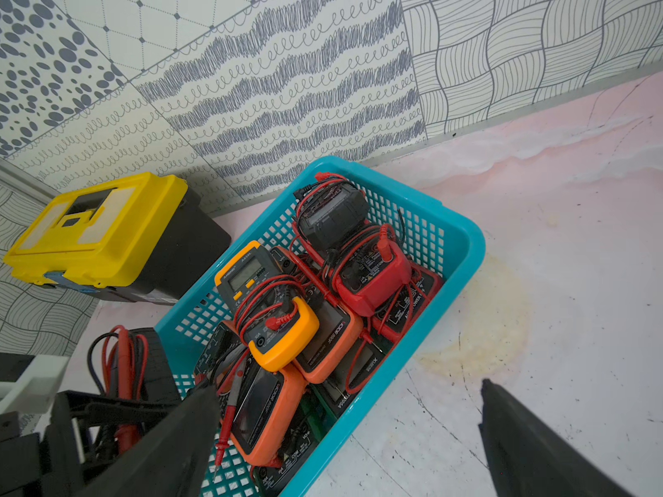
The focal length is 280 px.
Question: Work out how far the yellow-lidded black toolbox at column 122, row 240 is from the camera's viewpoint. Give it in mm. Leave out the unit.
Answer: 379

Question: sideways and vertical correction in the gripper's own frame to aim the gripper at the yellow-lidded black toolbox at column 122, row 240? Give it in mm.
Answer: 305 left and 79 down

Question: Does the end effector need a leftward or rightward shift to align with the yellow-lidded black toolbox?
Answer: left

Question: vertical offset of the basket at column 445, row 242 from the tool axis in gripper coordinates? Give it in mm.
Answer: 38 down

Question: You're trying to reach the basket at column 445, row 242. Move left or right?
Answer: right

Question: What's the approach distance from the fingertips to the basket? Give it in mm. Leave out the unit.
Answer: 193

